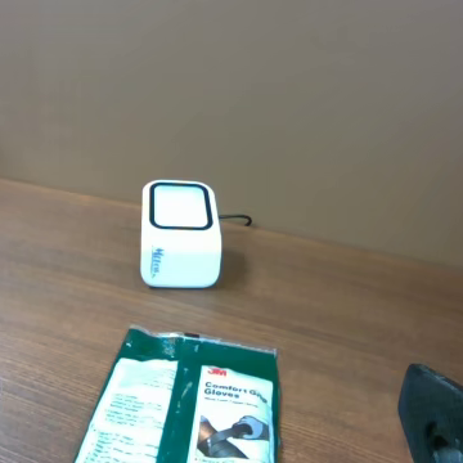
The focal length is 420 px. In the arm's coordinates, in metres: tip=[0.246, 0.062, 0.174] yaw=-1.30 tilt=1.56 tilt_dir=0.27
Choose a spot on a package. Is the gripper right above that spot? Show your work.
Package: at (187, 407)
Where the gripper would land: below the picture
Gap right in the picture ≈ 0.007 m
Gap up in the picture ≈ 0.152 m
Picture right, in the arm's axes = (cos(yaw), sin(yaw)) = (cos(-1.30), sin(-1.30)) = (0.267, -0.964)
Picture up, in the arm's axes = (-sin(yaw), cos(yaw)) = (0.964, 0.267)
Move = gap right × picture right + gap up × picture up = 0.007 × (0.267, -0.964) + 0.152 × (0.964, 0.267) = (0.148, 0.034) m
New position = tip + move = (0.246, 0.062) + (0.148, 0.034) = (0.394, 0.096) m
Distance to move = √(0.148² + 0.034²) = 0.152 m
Lined up (within 0.02 m)? 0.152 ≥ 0.02, so no
